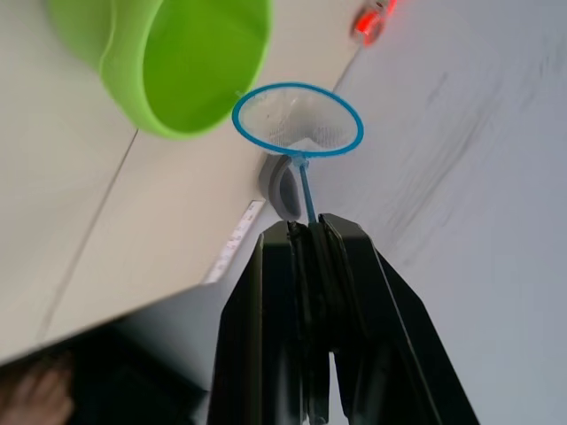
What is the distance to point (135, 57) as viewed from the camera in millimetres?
150

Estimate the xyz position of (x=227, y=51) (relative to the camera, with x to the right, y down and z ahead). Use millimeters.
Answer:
(-37, -104, 226)

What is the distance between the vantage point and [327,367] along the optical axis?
0.210ft

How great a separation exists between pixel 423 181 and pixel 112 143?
510 millimetres

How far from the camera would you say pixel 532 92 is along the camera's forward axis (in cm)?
53.1

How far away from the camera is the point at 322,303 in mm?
66

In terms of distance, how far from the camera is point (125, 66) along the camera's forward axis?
15.6 centimetres

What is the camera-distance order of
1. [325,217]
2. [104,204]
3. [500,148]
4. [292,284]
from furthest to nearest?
1. [500,148]
2. [104,204]
3. [325,217]
4. [292,284]

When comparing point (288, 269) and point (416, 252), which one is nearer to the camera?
point (288, 269)

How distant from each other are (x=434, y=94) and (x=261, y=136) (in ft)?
1.657

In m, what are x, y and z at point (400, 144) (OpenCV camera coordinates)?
(0.207, -0.116, 0.611)

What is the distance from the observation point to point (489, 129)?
21.95 inches

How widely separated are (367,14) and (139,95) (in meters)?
0.468

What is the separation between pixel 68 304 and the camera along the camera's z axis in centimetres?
33.9

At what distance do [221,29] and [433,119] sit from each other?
474mm

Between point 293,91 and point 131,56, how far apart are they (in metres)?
0.090

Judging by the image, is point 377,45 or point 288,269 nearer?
point 288,269

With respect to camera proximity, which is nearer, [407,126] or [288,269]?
[288,269]

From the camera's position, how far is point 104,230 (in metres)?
0.315

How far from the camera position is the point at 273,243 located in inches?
2.89

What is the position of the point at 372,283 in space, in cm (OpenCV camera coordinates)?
(1.6, 1.4, 6.4)

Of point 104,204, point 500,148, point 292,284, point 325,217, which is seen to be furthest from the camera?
point 500,148

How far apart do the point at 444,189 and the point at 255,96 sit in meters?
0.498
